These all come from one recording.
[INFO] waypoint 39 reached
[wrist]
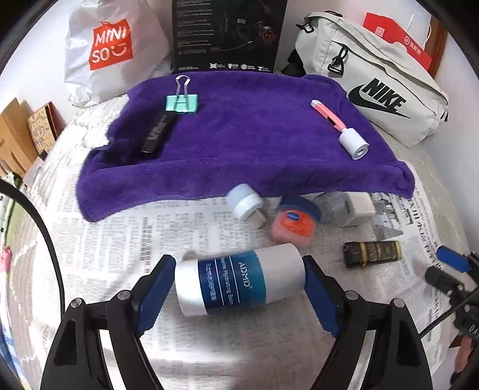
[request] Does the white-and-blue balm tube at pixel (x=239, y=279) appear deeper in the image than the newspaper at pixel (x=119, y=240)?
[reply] No.
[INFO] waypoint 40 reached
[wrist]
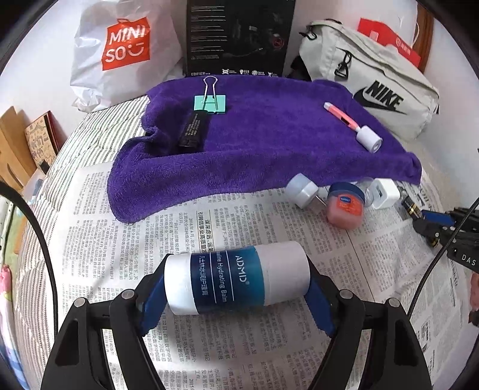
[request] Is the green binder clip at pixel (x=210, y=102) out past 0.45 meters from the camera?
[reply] No.
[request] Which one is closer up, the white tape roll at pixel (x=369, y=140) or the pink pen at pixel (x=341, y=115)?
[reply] The white tape roll.
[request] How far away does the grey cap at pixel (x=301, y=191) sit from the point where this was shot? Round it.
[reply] ~0.14 meters.
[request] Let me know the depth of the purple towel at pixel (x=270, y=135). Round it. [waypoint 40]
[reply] ~0.20 meters.
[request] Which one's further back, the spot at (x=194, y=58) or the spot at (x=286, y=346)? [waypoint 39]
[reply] The spot at (x=194, y=58).
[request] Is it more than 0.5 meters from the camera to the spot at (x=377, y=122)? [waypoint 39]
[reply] No.
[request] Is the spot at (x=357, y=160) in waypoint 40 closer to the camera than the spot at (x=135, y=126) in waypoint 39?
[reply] Yes.
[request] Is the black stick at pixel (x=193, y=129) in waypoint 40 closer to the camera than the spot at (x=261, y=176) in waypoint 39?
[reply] No.
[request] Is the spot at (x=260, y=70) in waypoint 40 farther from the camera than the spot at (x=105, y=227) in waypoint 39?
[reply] Yes.
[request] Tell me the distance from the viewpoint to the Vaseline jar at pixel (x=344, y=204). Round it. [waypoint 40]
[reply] ~0.13 meters.
